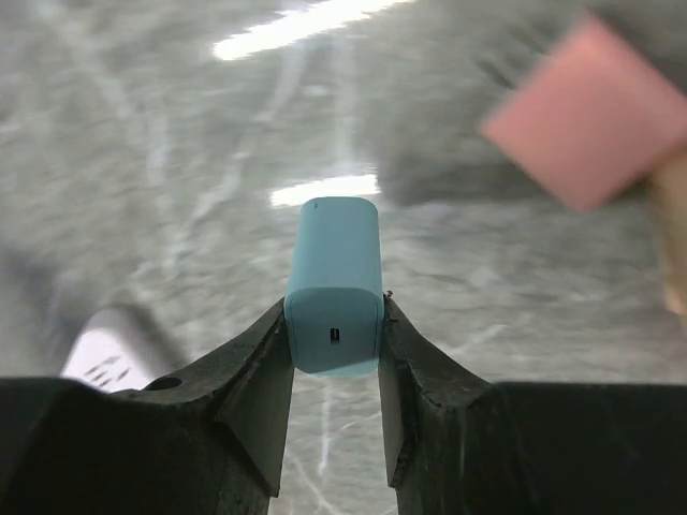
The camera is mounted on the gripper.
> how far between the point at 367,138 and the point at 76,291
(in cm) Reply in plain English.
My estimate is 27.2 cm.
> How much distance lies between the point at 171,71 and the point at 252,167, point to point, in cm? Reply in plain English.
approx 5.5 cm
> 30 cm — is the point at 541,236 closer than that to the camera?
Yes
